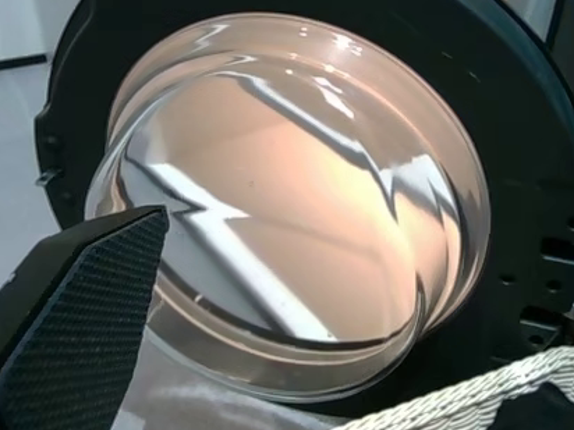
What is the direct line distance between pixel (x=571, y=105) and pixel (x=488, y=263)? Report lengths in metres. 0.121 m
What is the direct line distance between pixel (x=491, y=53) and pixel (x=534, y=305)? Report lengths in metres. 0.196 m
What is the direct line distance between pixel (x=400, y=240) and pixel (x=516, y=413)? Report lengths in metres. 0.146 m
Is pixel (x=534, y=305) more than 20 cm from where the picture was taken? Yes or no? Yes
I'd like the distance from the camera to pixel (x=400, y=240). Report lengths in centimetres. Its depth is about 33.9 cm.
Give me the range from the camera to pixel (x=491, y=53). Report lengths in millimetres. Pixel (x=491, y=53) sits about 291 mm away.
